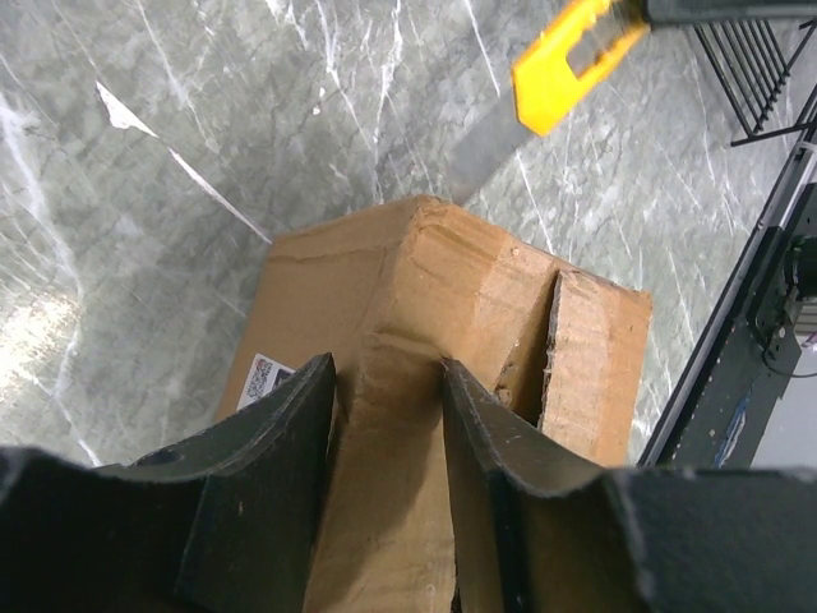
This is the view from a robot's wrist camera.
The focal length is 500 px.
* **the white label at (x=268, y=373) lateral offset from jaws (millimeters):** 48 to the left
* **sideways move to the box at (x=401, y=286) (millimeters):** 4 to the right
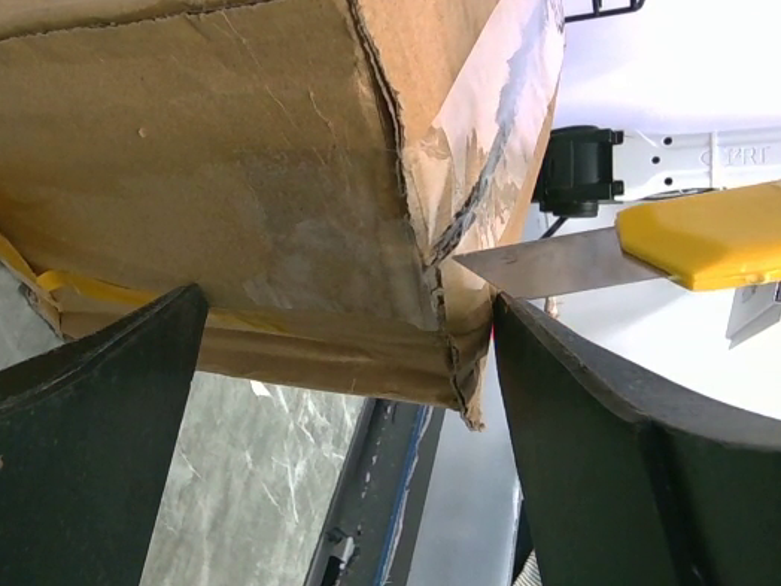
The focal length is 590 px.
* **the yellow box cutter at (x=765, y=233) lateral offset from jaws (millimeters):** 71 to the right
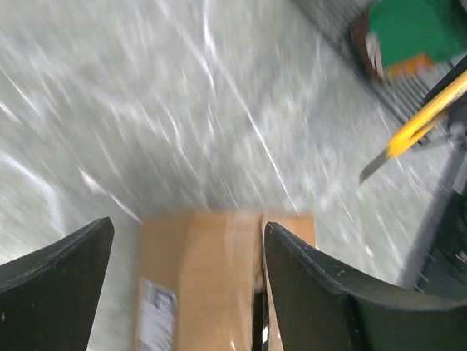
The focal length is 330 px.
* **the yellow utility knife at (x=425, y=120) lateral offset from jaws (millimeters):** 159 to the right
